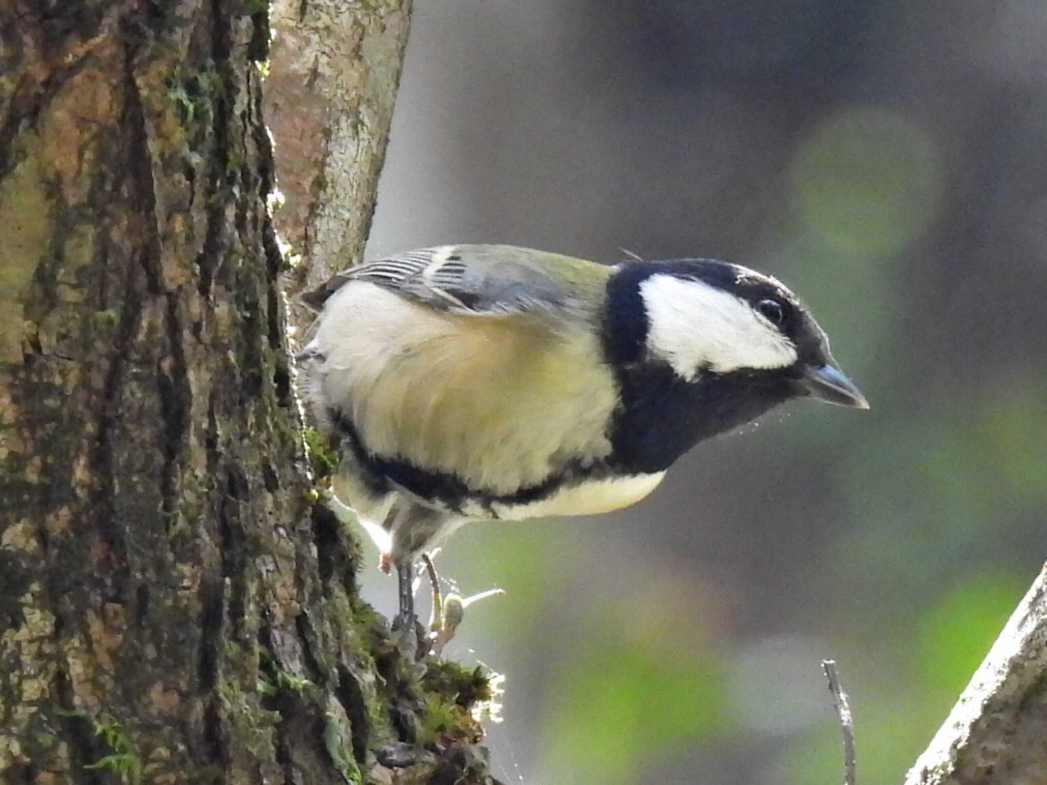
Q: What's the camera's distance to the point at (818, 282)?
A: 0.454 m
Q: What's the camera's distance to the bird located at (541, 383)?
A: 0.322 m
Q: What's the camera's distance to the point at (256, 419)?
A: 0.234 m
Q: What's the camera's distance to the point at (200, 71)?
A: 0.219 m
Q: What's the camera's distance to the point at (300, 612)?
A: 0.239 m
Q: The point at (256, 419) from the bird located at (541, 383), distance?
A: 0.095 m
